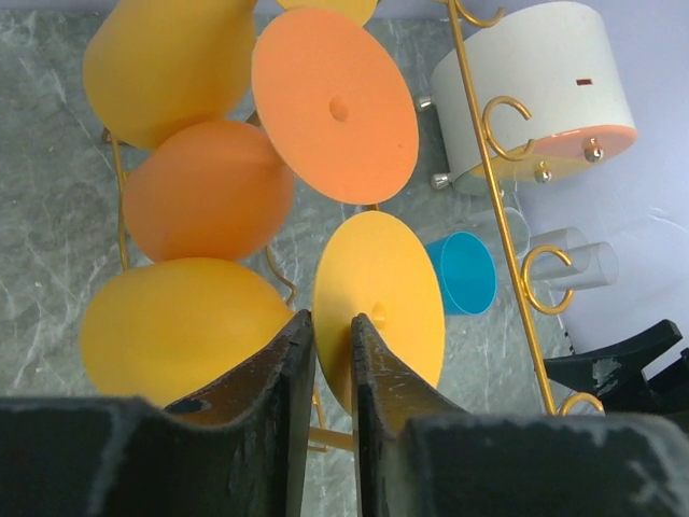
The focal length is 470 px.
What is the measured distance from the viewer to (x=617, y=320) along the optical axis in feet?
2.691

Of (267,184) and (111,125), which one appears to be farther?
(111,125)

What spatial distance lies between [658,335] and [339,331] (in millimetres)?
369

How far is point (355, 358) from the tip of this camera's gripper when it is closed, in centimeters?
4.7

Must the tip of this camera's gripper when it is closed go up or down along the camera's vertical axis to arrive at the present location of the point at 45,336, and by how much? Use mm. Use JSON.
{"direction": "down", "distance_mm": 46}

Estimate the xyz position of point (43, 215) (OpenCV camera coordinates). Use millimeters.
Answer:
(-258, -36, 400)

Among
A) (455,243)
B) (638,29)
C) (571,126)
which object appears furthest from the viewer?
(638,29)

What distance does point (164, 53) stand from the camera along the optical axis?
0.226 metres

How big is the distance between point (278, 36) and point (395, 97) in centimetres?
5.5

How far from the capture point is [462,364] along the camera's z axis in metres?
0.668

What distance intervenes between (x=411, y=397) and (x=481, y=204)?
0.731m

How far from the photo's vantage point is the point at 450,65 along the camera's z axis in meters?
0.625

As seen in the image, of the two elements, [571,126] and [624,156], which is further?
[624,156]

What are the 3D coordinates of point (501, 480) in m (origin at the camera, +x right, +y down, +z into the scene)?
(0.011, 0.015, 0.031)

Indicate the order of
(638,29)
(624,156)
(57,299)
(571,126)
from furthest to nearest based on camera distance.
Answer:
(624,156), (638,29), (571,126), (57,299)

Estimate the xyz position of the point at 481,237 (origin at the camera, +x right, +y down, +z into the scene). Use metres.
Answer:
(0.222, -0.034, 0.748)

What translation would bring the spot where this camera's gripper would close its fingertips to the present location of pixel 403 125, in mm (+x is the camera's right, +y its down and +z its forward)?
(27, -72, 39)

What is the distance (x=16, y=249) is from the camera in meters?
0.384

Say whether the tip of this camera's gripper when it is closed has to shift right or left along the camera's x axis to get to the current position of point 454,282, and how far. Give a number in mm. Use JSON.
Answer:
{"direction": "right", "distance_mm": 120}

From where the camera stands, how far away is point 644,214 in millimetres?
736

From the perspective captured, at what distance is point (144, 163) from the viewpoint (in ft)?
0.822

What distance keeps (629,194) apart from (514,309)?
263 millimetres

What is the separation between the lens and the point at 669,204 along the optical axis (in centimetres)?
70.5

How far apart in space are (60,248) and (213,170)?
264 mm

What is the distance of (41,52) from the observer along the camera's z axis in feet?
1.389

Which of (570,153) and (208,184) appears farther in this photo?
(570,153)

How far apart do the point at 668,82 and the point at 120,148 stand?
0.733m
